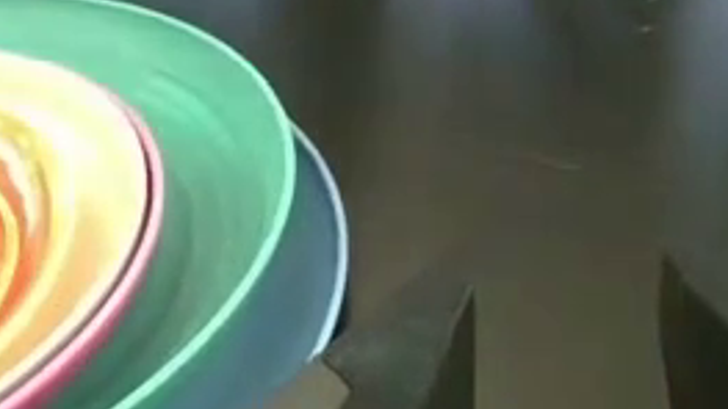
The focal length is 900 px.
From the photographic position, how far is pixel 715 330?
0.271ft

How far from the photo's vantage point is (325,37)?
423 mm

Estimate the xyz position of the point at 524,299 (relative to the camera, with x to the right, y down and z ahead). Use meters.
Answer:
(0.053, 0.031, 0.289)

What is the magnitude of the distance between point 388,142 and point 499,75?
0.07m

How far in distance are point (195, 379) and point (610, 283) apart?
0.477ft

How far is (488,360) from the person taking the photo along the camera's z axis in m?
0.27

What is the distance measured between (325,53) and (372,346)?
344 mm

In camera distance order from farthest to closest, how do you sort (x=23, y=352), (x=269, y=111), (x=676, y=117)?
(x=676, y=117), (x=269, y=111), (x=23, y=352)

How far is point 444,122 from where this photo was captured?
0.37 meters

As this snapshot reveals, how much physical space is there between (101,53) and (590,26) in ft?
0.76

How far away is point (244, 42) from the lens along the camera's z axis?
0.42m

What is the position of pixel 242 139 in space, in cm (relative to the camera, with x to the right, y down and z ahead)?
(-4.0, -2.2, 30.7)

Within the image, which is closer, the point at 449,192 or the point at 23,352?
the point at 23,352

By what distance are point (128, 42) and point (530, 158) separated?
0.16 m

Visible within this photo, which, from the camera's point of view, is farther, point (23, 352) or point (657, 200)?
point (657, 200)

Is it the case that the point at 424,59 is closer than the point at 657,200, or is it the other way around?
the point at 657,200

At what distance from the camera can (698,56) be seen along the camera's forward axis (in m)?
0.42

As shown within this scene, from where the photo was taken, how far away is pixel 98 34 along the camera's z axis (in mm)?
349

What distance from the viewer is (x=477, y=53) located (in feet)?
1.36

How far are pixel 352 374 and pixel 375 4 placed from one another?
1.297 feet

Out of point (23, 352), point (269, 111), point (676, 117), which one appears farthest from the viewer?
point (676, 117)

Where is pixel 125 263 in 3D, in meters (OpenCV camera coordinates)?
(-0.061, 0.015, 0.246)

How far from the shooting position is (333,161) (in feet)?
1.14
